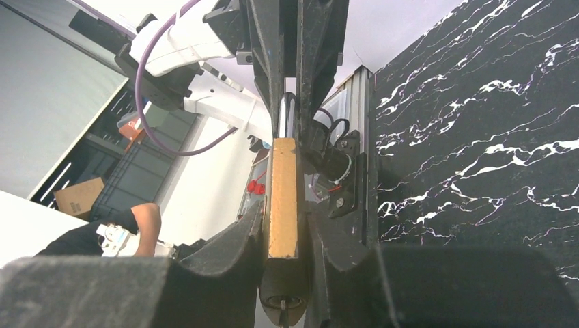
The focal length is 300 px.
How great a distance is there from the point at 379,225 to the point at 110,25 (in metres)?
0.79

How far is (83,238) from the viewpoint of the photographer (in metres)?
1.01

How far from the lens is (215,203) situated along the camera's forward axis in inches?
95.77

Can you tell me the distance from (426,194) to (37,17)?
11.015 ft

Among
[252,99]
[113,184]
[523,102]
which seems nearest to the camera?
[523,102]

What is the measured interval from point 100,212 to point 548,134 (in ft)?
7.68

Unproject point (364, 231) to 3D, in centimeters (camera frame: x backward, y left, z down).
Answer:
(-48.1, -12.2, 10.6)

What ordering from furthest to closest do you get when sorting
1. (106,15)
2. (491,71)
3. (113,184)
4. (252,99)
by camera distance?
(113,184) > (106,15) > (252,99) > (491,71)

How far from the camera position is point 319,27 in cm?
16.5

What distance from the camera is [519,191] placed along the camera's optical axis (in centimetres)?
31.1

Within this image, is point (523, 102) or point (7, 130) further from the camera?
point (7, 130)

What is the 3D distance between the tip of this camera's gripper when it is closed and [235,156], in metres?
2.59

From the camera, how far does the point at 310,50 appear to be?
0.16m

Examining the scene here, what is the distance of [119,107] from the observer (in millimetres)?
2707

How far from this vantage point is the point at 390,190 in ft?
1.56

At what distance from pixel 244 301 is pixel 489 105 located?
437 millimetres

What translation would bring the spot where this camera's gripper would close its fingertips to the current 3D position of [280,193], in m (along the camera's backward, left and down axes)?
(0.044, -0.005, -0.008)

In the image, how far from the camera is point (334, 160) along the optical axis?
22.24 inches

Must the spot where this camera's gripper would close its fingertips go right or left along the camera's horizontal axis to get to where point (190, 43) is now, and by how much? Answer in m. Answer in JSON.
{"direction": "left", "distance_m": 0.117}

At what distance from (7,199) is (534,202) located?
8.274 ft

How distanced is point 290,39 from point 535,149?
11.79 inches

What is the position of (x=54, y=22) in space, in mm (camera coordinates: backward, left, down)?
(-2531, 2031, -1244)

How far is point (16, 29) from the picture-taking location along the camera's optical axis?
2.40 metres

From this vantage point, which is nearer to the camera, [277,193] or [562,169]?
[277,193]

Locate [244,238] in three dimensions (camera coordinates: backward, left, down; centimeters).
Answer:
(-9.3, 1.4, 2.2)

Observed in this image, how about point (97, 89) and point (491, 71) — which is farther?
point (97, 89)

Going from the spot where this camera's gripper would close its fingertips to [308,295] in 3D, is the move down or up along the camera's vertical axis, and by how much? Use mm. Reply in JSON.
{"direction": "down", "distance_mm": 26}
